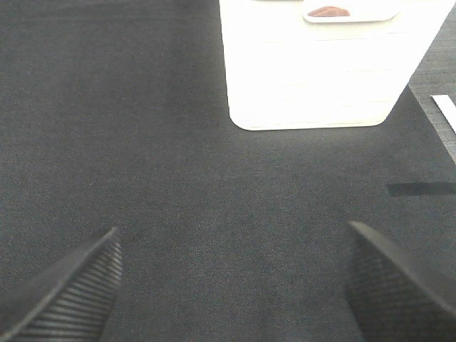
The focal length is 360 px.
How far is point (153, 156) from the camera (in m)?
0.456
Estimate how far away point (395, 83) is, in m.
0.418
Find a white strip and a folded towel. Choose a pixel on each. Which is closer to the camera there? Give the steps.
White strip: at (448, 109), depth ≈ 52.3 cm
Folded towel: at (327, 11), depth ≈ 33.4 cm
Compare the depths: 33.4 < 52.3
Closer to the camera: folded towel
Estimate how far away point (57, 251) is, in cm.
37.4
